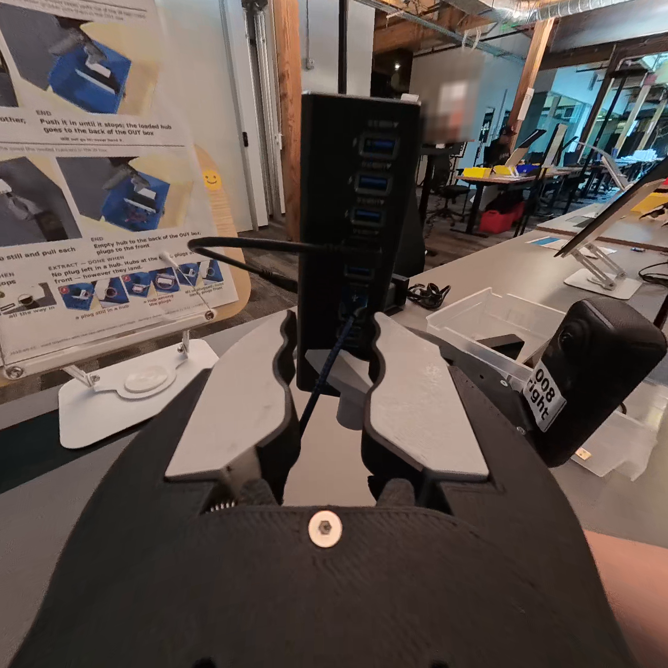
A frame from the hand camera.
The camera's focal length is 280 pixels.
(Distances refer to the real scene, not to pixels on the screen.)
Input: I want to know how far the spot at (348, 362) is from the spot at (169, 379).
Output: 41.0 centimeters
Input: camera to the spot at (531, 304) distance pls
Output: 51.5 centimeters
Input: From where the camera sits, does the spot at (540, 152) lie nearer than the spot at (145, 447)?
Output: nope
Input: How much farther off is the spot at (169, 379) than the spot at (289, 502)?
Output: 14.9 centimeters
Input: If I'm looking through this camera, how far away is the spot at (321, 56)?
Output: 424.0 centimeters
